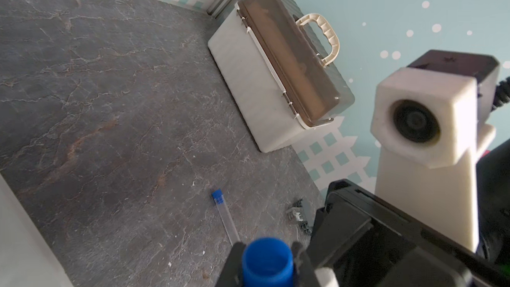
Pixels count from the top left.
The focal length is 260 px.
TCP to the blue cap at (267, 254), side/vertical/depth components in centimetres? No need to be exact.

0 to the right, then 2 up, then 1 back

Do I correct left or right to get aligned with the test tube at (224, 211)?

left

After a 40 cm push forward along its pointing axis, is the end effector still shy of the test tube at (224, 211)? True or false?

False.

